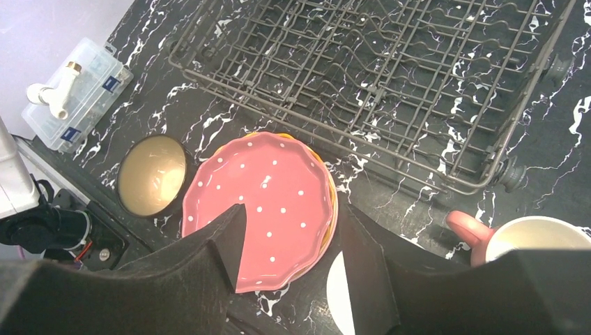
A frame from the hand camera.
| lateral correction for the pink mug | Right. |
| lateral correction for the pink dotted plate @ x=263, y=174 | Left. |
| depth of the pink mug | 26.4 centimetres. |
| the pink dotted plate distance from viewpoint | 39.4 centimetres. |
